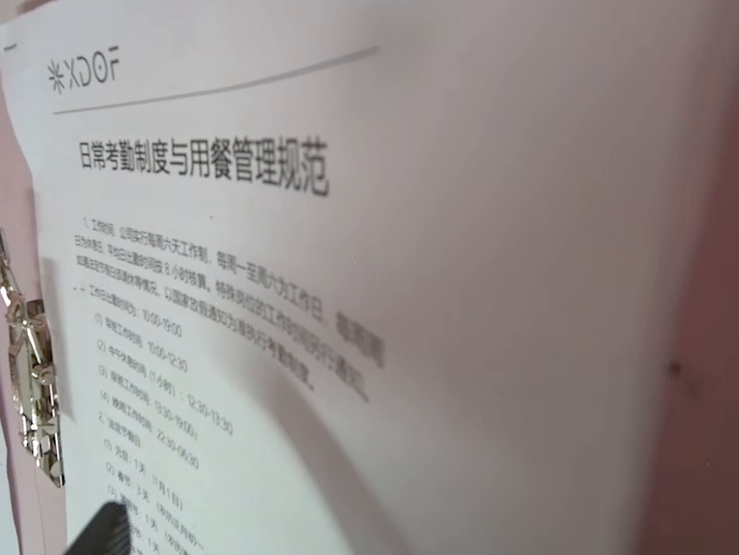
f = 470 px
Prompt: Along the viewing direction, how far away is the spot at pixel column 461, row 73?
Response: 7.5 cm

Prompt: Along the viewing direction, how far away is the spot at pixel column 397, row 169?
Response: 8.3 cm

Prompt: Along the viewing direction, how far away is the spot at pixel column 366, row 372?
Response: 9.9 cm

